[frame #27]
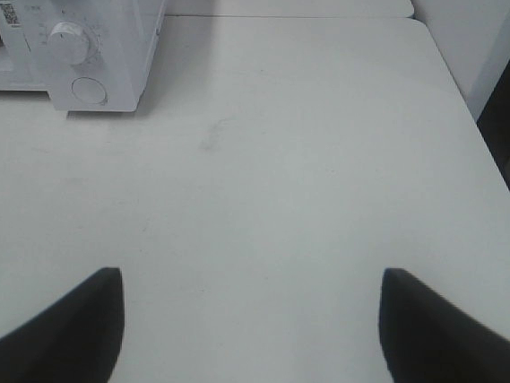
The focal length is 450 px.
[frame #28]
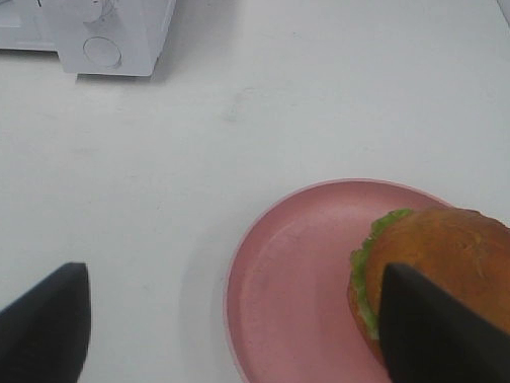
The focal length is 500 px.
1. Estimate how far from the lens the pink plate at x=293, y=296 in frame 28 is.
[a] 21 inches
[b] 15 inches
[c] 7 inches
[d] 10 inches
[b]
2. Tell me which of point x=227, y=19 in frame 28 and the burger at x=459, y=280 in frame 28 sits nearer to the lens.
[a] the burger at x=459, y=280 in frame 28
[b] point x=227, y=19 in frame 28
[a]
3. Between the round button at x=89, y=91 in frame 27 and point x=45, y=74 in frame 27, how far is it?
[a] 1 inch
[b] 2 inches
[b]
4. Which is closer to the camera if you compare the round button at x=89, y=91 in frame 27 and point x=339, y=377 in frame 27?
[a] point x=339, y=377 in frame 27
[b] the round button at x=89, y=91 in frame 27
[a]
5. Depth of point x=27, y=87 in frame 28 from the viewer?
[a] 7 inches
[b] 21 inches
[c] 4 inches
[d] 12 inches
[b]
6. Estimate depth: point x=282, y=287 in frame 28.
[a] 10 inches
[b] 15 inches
[b]
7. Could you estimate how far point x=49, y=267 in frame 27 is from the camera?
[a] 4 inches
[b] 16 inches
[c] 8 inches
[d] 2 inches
[b]
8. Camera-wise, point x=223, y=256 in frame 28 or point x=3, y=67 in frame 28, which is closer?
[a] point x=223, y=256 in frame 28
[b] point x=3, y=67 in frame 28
[a]
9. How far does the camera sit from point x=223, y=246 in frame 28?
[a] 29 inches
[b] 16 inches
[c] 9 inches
[b]
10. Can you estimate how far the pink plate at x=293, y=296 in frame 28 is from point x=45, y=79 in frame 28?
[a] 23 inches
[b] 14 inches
[b]
